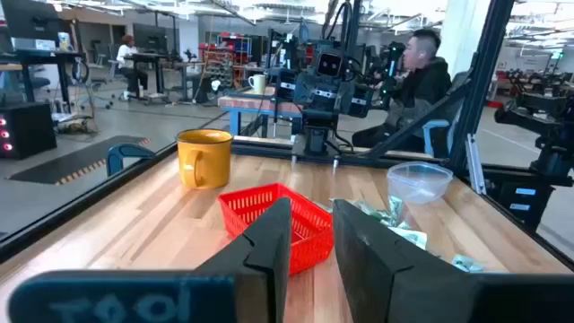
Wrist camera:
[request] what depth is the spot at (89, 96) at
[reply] 3.4m
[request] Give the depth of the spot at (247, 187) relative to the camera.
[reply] 0.6m
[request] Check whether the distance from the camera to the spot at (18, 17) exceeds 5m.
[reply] No
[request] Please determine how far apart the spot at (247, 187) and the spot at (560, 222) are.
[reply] 2.6m
